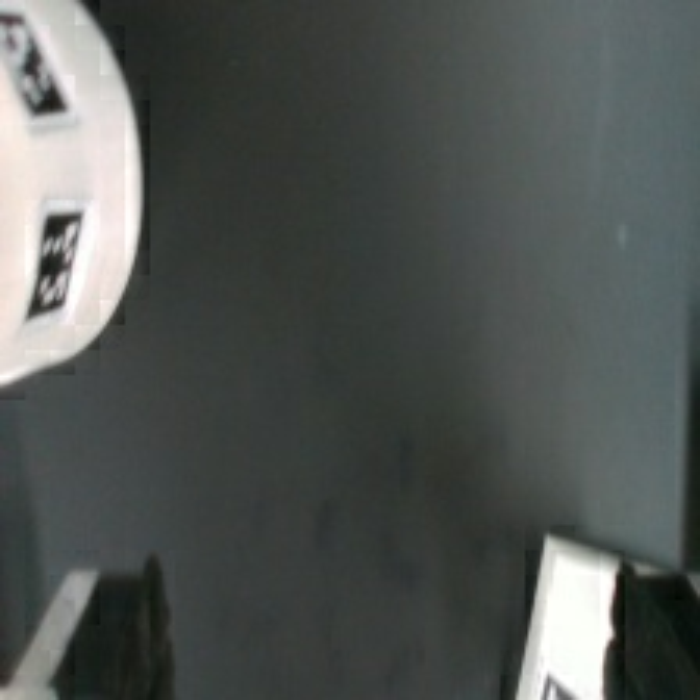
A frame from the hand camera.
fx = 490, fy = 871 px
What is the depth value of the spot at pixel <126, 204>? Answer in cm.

18.8

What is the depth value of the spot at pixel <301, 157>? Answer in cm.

20.5

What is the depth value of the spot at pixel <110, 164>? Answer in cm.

17.7

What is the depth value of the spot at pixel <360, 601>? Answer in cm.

23.3

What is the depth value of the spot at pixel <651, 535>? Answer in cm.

24.7

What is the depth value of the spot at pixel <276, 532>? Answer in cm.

22.4

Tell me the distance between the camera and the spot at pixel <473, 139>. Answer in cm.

21.3

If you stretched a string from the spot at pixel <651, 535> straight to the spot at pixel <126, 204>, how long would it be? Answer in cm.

25.6

